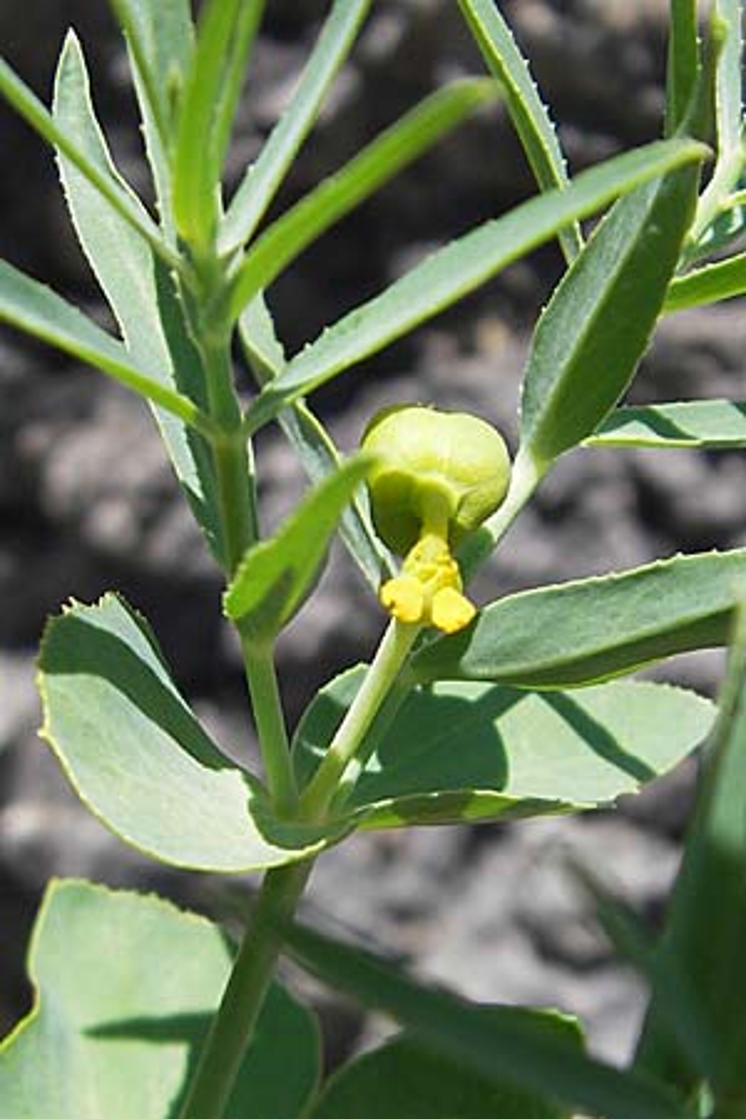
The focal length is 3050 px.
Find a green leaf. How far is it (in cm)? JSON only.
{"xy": [135, 287], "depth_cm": 10.4}
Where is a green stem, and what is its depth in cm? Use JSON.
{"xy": [359, 717], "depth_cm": 10.0}
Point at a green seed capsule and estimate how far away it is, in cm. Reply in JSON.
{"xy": [433, 473], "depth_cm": 9.7}
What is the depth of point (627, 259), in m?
0.096
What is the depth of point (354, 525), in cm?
10.2
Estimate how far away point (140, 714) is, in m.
0.099
